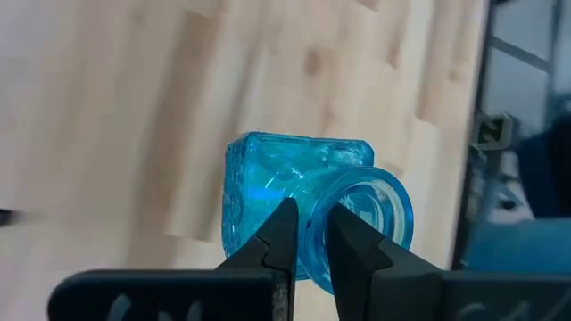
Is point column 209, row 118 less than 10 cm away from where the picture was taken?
no
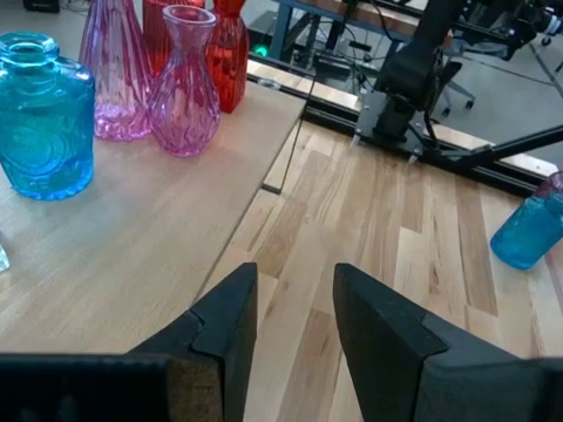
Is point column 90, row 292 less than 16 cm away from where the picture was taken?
no
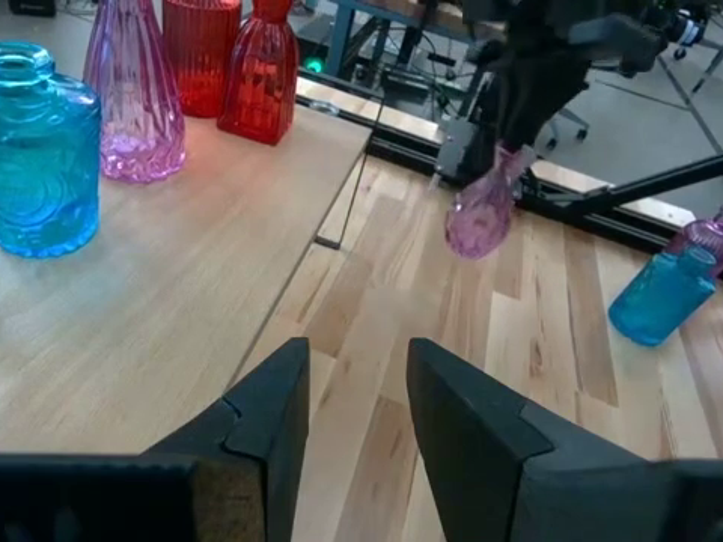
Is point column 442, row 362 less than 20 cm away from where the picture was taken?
yes
